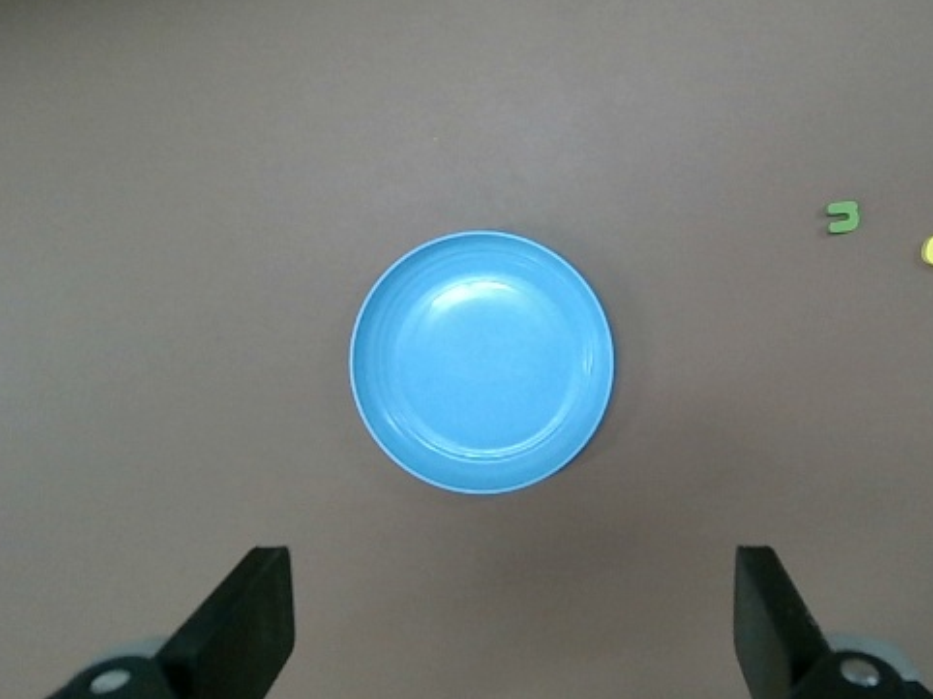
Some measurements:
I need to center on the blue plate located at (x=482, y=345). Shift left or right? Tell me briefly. Left, I think.
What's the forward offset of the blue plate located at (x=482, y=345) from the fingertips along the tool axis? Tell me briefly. It's 41.5cm.
